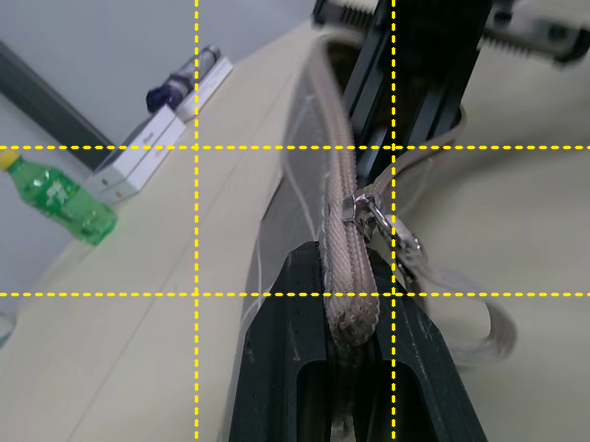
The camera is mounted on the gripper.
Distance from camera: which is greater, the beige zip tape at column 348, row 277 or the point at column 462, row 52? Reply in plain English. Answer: The point at column 462, row 52.
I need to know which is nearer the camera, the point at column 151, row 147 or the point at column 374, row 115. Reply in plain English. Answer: Closer: the point at column 374, row 115
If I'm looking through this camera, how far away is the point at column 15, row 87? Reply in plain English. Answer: It's roughly 30.3 in from the lens.
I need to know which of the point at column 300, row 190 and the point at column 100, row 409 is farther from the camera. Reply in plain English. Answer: The point at column 100, row 409.
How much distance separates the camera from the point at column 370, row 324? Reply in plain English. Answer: 2.4 in.
